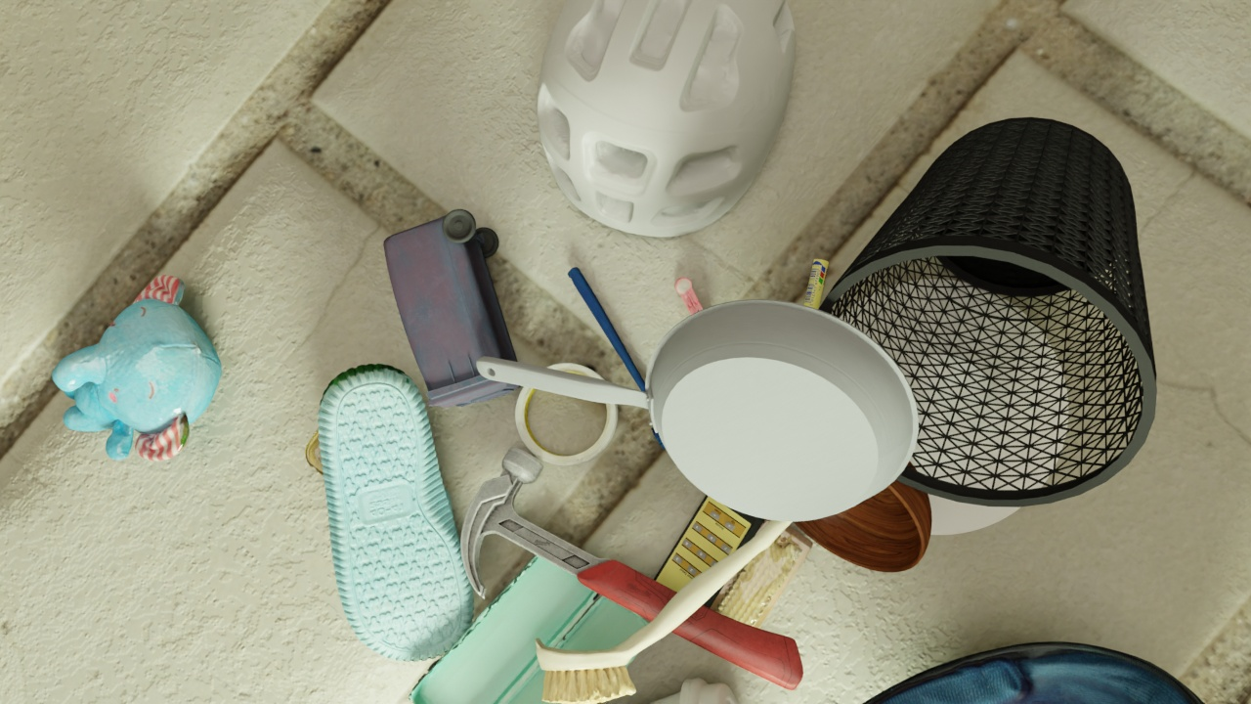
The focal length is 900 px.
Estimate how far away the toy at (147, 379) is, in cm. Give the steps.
Edge pixels: (67, 428), (194, 318)
Real size across the line of sight ~ 15.6 cm
Apparent size = sqrt((194 - 67)**2 + (428 - 318)**2) = 168 px
Depth = focal length * real size / apparent size = 900 * 15.6 / 168 = 83.6 cm
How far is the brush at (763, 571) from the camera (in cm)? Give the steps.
Edge pixels: (796, 525), (733, 618)
Real size across the line of sight ~ 9.8 cm
Apparent size = sqrt((796 - 733)**2 + (618 - 525)**2) = 112 px
Depth = focal length * real size / apparent size = 900 * 9.8 / 112 = 78.8 cm
